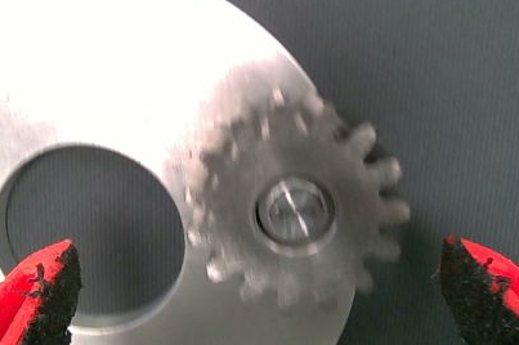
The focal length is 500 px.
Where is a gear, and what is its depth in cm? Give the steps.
Location: (289, 206)
Edge pixels: (202, 154), (391, 259)
Span in the image = √((391 − 202)² + (259 − 154)²) = 216 px
Physical span ≈ 4.1 cm
Depth = focal length × physical span / span in the image = 500 × 4.1 / 216 = 9.5 cm
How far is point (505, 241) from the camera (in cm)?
12.4
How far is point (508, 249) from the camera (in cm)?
12.4
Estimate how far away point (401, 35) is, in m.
0.116
